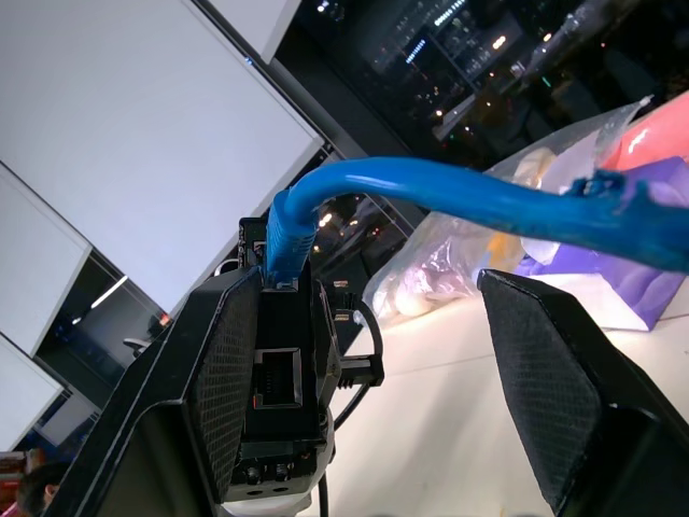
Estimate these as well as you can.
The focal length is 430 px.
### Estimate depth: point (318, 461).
15.4cm

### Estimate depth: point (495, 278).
9.4cm

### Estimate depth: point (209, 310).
7.3cm

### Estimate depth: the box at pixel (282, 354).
13.1cm

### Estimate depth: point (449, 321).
51.0cm

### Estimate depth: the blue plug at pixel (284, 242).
9.7cm

